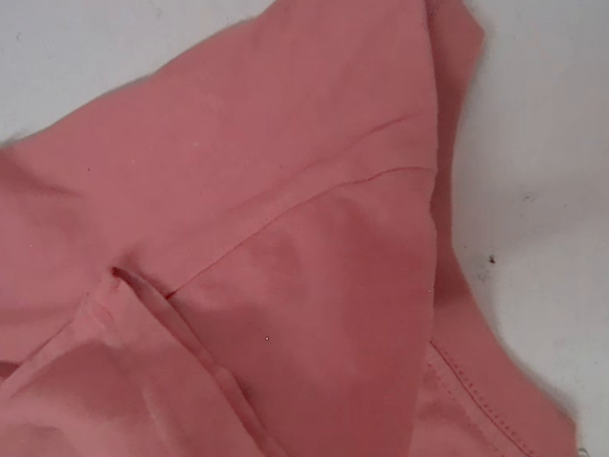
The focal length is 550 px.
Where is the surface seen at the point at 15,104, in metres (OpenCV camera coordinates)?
(-0.159, -0.062, 0.315)

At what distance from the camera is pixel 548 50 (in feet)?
0.714

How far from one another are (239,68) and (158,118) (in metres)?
0.047

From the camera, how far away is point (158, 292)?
0.850 feet

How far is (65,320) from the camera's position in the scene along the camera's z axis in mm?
275

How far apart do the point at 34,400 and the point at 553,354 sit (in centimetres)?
23.3

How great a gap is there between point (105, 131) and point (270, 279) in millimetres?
115

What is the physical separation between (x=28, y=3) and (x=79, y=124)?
0.292 feet

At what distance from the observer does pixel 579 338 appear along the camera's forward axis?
19.2 centimetres

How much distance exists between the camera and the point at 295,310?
0.230 metres

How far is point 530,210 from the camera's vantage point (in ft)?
0.679

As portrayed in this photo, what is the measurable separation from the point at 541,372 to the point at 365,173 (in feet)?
0.323

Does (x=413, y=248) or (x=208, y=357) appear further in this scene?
(x=208, y=357)

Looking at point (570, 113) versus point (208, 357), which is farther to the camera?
point (208, 357)

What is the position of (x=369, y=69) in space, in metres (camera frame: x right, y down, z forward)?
(0.027, -0.060, 0.233)

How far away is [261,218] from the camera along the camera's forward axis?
0.246 metres

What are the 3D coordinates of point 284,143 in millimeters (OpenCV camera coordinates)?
(-9, -34, 247)

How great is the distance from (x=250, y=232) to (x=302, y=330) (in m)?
0.049

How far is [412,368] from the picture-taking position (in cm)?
20.4

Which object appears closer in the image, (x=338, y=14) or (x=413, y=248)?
(x=413, y=248)

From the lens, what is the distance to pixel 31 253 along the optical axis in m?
0.284
